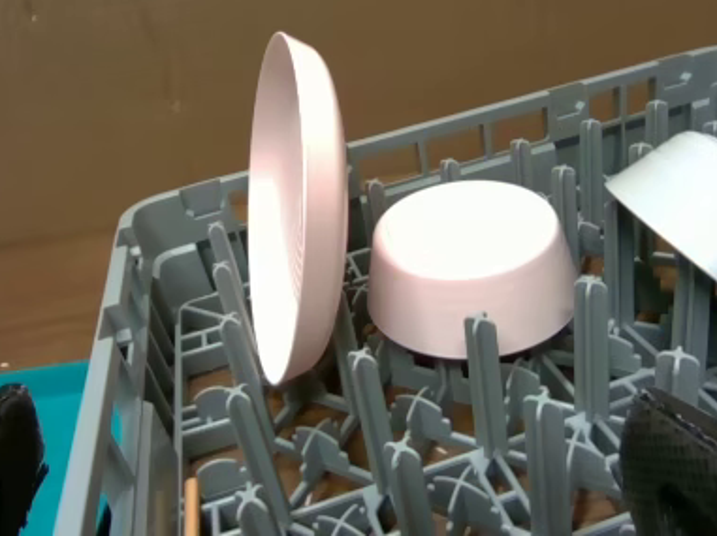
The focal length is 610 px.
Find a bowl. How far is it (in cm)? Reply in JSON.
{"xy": [469, 264], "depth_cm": 29.6}
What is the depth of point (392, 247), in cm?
31.8
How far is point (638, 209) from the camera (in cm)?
27.2
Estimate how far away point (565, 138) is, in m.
0.46
